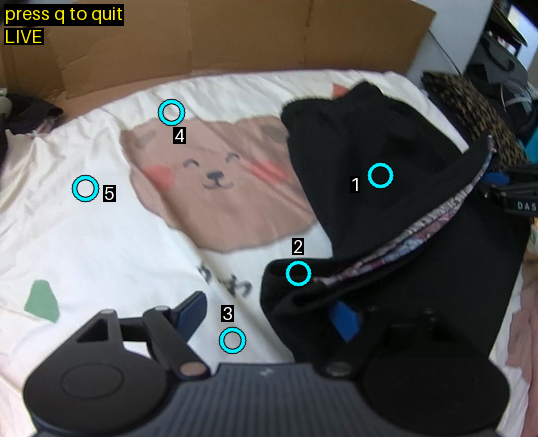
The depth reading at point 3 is 155 millimetres.
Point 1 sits 207 millimetres from the camera.
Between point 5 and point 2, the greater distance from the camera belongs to point 5.
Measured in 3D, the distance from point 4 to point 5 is 147 millimetres.
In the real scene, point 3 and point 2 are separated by 64 millimetres, point to point.
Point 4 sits 276 millimetres from the camera.
